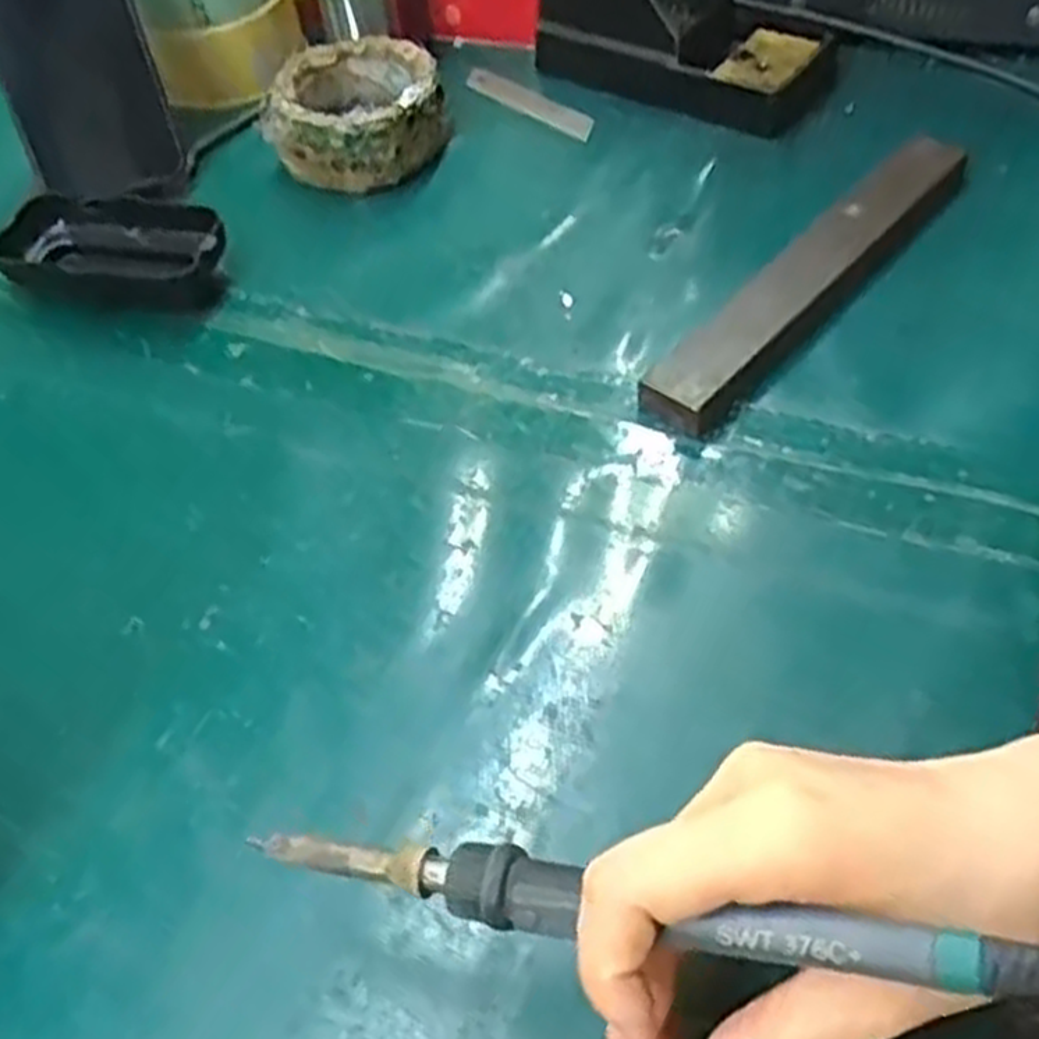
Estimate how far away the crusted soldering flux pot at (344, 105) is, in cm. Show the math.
Endpoints: (260, 117), (449, 118)
Actual span ≈ 9.9 cm
Span in the image = √((449 − 260)² + (118 − 117)²) = 189 px
Focal length ≈ 1080 px
Distance = focal length × actual span ÷ span in the image = 1080 × 9.9 ÷ 189 = 56.6 cm
